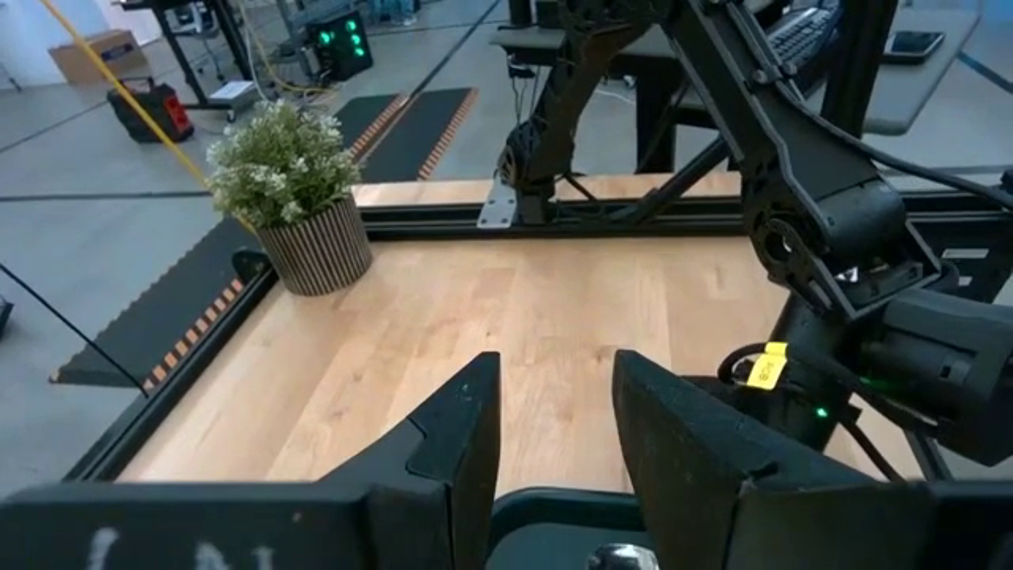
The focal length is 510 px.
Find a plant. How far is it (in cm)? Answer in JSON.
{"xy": [287, 168], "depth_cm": 58.3}
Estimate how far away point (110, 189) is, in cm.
331.8
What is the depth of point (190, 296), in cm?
220.3
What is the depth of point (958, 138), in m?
2.413
